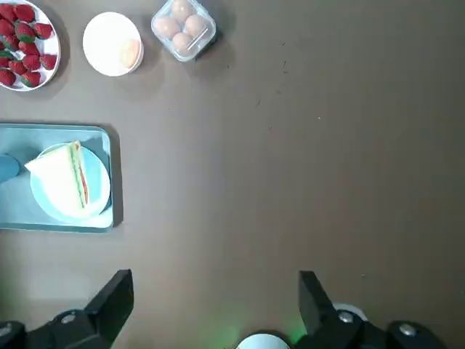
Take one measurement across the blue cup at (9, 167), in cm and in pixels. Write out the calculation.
Physical span: about 4.9 cm
Opposite edges: (9, 156), (9, 178)
Apparent span = 178 - 156 = 22 px
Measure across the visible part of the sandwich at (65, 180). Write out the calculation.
Physical span: about 14.0 cm
Opposite edges: (50, 151), (80, 210)
Apparent span = sqrt((80 - 50)^2 + (210 - 151)^2) = 66 px
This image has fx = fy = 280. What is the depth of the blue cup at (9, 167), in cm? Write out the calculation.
Depth = focal length * physical span / apparent span = 280 * 4.9 / 22 = 62.4 cm
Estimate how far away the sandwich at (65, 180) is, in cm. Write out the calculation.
Depth = focal length * physical span / apparent span = 280 * 14.0 / 66 = 59.4 cm
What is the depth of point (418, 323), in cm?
66.9
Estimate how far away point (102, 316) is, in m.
0.11
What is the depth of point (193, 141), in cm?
61.8
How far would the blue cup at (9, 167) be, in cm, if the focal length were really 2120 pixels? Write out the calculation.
Depth = focal length * physical span / apparent span = 2120 * 4.9 / 22 = 472.2 cm
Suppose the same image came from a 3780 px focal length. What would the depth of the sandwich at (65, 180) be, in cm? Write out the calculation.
Depth = focal length * physical span / apparent span = 3780 * 14.0 / 66 = 801.8 cm
